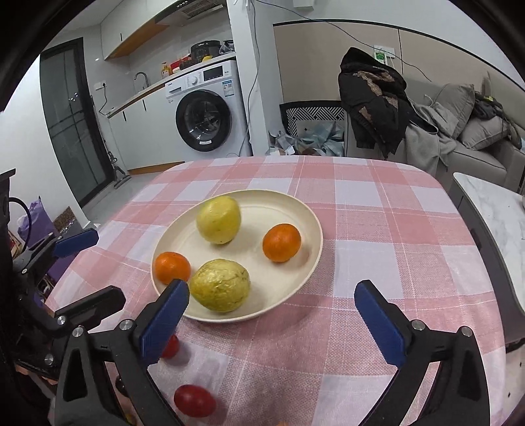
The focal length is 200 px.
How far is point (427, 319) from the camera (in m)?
0.139
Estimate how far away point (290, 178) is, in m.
0.375
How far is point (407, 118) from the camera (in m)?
0.792
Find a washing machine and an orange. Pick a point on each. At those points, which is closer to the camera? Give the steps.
Washing machine: pixel (205, 99), depth: about 121.7 cm
Orange: pixel (281, 242), depth: about 20.3 cm
Comparison: 20.3 < 121.7
Closer: orange
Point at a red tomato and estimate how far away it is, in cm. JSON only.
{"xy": [172, 348], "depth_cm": 13.8}
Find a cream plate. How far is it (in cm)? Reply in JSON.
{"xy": [263, 209], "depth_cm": 29.2}
